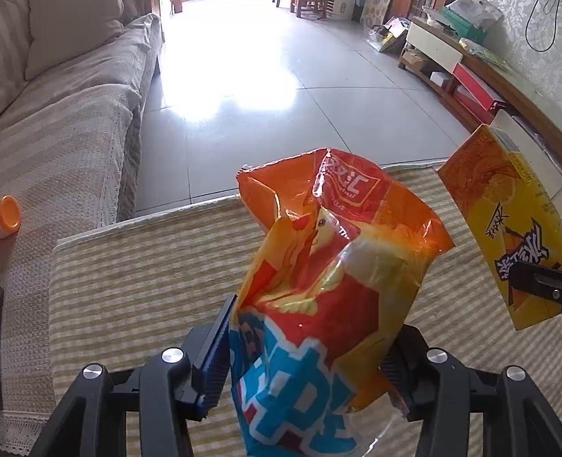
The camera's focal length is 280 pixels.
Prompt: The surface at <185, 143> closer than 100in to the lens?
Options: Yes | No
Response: Yes

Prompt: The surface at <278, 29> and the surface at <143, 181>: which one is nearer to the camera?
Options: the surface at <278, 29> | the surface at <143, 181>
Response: the surface at <143, 181>

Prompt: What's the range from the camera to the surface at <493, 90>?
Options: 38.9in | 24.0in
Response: 38.9in

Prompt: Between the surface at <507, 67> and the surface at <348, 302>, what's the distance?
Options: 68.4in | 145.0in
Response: 68.4in

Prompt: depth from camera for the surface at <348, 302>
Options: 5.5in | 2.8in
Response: 2.8in

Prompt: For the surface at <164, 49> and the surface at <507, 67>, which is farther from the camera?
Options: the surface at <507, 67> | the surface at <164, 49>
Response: the surface at <164, 49>

